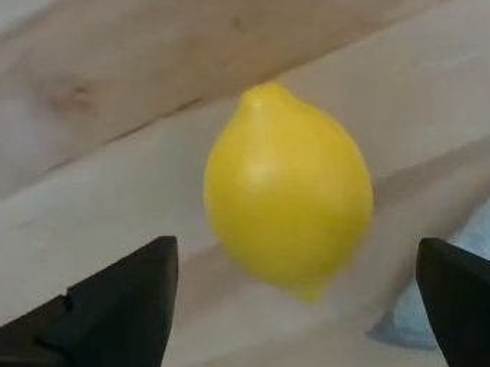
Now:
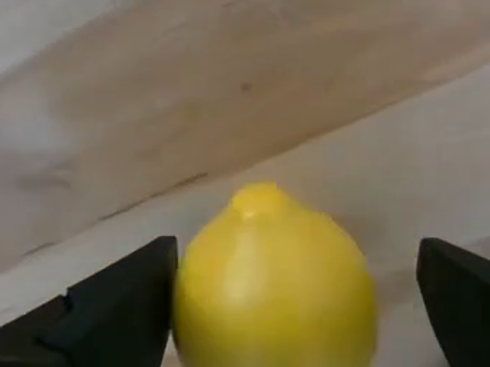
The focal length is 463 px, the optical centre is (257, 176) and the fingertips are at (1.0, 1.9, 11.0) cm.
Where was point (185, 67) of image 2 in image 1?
[190, 6]
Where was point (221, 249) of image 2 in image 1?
[240, 139]
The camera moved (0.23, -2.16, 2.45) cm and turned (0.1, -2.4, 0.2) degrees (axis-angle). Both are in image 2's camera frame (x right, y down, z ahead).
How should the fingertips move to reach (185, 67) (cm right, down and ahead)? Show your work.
In image 1: (190, 6)
Lens distortion: small
Corrected for the turn = (190, 6) rotated by (-0.1, 2.4, -0.2) degrees = (209, 8)
Parallax in y = 8 - 67 = -59 px
Pixels from centre = 8 - 176 = -168 px
Depth = (focal length * move down - pixels from centre * move ahead) / parallax = (463 * (-2.16) - (-168) * 2.45) / (-59) = (-1000.08 - (-411.6)) / (-59) = -588.48 / (-59) = 10.0 cm
Right of the camera = (x - centre x) * depth / focal length = (185 - 257) * 10.0 / 463 = -1.6 cm
Down from the camera = (y - centre y) * depth / focal length = (67 - 176) * 10.0 / 463 = -2.4 cm
Offset = (right, down, depth) - fingertips = (-1.6, -2.4, 10.0) - (1.0, 1.9, 11.0) = (-2.6, -4.3, -1.0) cm
Between the fingers? no
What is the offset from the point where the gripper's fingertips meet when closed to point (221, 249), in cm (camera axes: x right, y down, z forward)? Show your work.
In image 1: (240, 139)
Lens distortion: small
Corrected for the turn = (240, 139) rotated by (-0.1, 2.4, -0.2) degrees = (259, 140)
Parallax in y = 140 - 249 = -109 px
Pixels from centre = 140 - 176 = -36 px
Depth = (focal length * move down - pixels from centre * move ahead) / parallax = (463 * (-2.16) - (-36) * 2.45) / (-109) = (-1000.08 - (-88.2)) / (-109) = -911.88 / (-109) = 8.4 cm
Right of the camera = (x - centre x) * depth / focal length = (221 - 257) * 8.4 / 463 = -0.7 cm
Down from the camera = (y - centre y) * depth / focal length = (249 - 176) * 8.4 / 463 = 1.3 cm
Offset = (right, down, depth) - fingertips = (-0.7, 1.3, 8.4) - (1.0, 1.9, 11.0) = (-1.7, -0.6, -2.6) cm
Between the fingers? maybe
